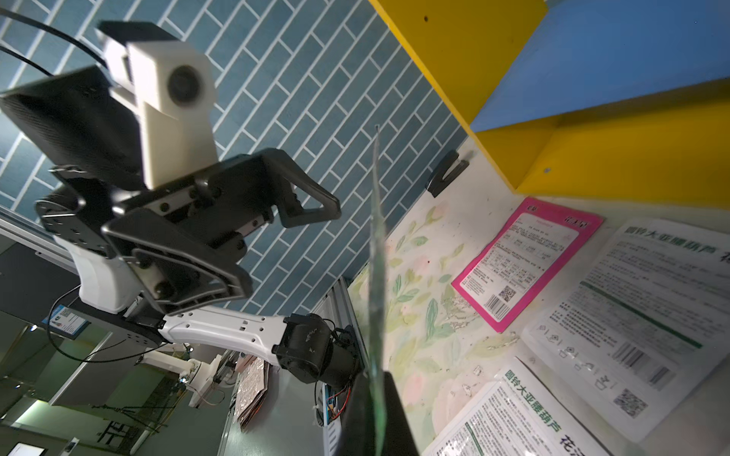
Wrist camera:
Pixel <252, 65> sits 55 cm from the camera.
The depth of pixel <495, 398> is 28 cm.
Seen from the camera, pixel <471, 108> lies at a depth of 35 cm.
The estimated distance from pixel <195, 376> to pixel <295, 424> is 84 cm.
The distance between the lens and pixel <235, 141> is 59 cm.
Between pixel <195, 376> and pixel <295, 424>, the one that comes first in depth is pixel <295, 424>.
